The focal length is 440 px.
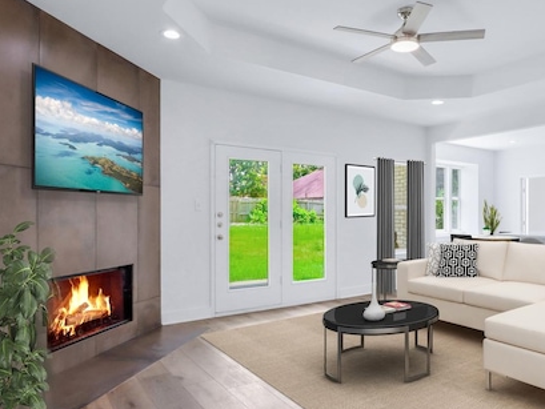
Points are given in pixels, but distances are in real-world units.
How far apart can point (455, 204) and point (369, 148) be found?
3.27m

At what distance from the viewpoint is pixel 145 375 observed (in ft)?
11.0

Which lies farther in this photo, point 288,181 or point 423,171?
point 423,171

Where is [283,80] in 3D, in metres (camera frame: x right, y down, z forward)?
(0.13, -1.29, 4.67)

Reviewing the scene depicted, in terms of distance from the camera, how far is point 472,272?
14.5ft

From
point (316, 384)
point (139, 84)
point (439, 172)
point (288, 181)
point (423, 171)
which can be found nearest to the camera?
point (316, 384)

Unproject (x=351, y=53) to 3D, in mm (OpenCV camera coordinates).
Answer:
(826, -1559, 4570)

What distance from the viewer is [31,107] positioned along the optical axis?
3266 mm

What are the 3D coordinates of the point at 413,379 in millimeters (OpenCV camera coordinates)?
(991, 1227, 2961)

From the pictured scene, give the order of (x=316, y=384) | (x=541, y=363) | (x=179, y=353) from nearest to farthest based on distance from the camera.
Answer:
(x=541, y=363) → (x=316, y=384) → (x=179, y=353)

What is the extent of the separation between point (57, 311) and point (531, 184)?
26.8ft

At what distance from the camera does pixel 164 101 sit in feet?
15.8

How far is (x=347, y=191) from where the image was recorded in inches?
236

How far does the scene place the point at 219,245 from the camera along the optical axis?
201 inches

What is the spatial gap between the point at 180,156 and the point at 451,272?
313cm

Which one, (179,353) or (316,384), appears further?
(179,353)

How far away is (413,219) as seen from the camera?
22.0 ft

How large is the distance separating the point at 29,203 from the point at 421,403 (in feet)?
9.59

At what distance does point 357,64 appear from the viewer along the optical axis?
482 cm

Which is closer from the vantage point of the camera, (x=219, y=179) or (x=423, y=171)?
(x=219, y=179)

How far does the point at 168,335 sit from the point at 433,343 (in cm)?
250

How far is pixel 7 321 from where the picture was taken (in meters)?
2.10

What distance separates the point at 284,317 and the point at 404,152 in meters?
3.27
